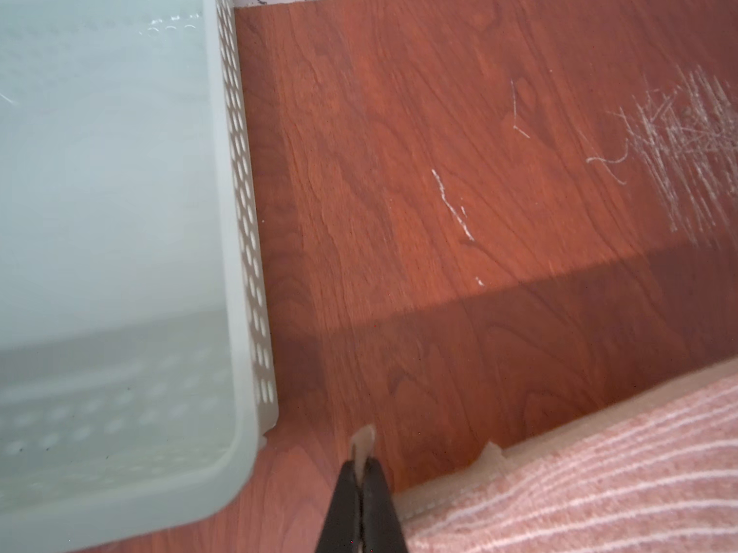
**How far back from the lens is the spot at (x=230, y=267)? Roughly is fine.**
10cm

**How far back from the lens is the spot at (x=66, y=337)? Roughly is fine.**
17cm

**How far back from the lens is the spot at (x=422, y=430)? Roughly is fine.**
17cm

**How far back from the lens is the spot at (x=311, y=413)? Roughly is fine.**
17cm

